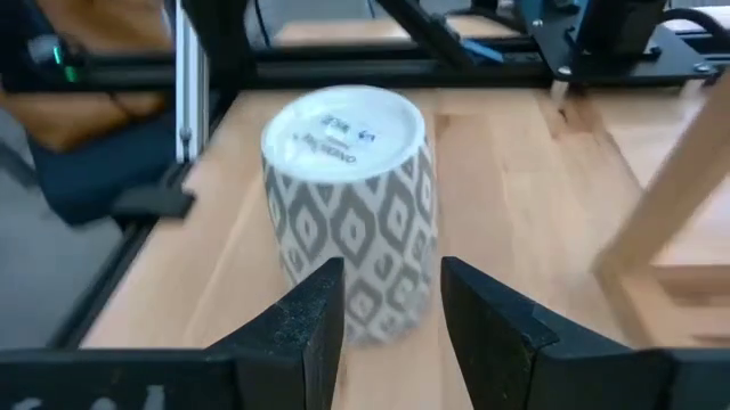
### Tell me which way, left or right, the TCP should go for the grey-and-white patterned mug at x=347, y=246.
Left

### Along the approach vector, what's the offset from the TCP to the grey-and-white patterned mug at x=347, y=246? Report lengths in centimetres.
2.9 cm

